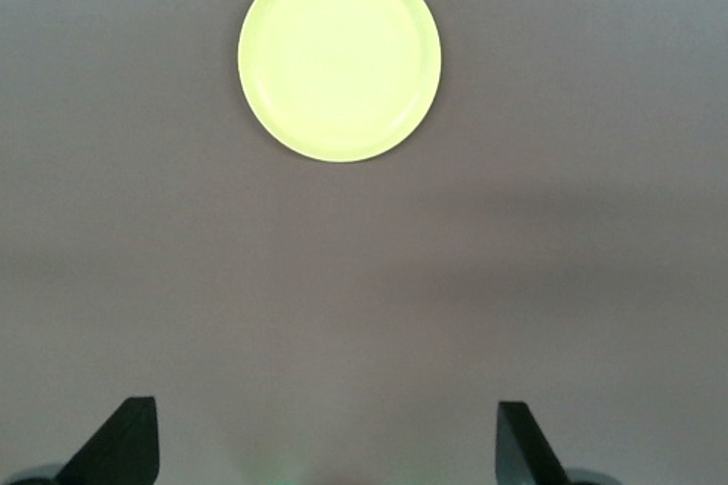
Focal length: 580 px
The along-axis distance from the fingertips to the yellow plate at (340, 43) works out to thirty-nine centimetres.
